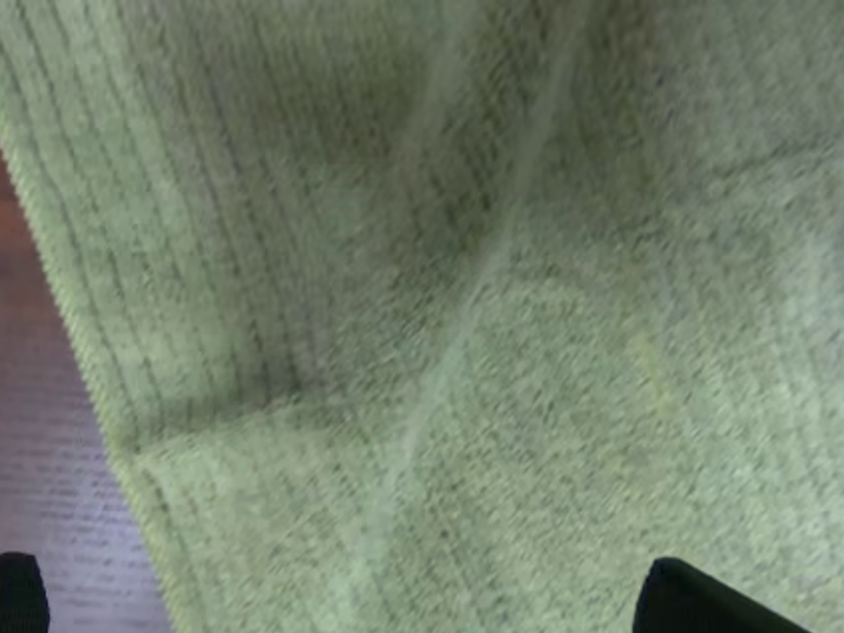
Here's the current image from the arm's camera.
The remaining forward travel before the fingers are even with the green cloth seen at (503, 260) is 3.7 inches.
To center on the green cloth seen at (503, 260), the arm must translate right.
